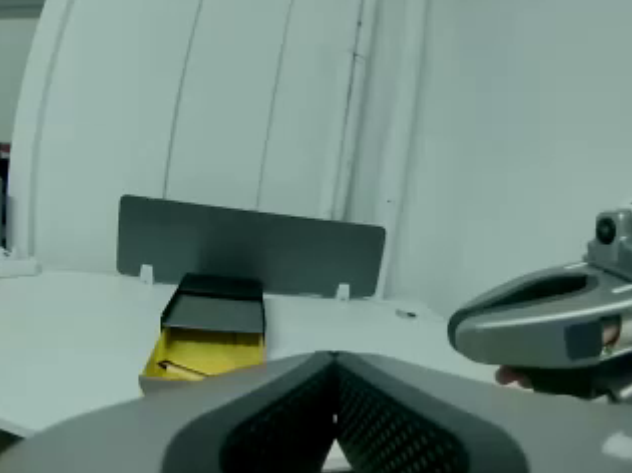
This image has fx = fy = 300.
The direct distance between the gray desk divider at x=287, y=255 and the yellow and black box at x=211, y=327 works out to 38.6 cm.
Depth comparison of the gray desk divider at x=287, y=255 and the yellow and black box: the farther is the gray desk divider.
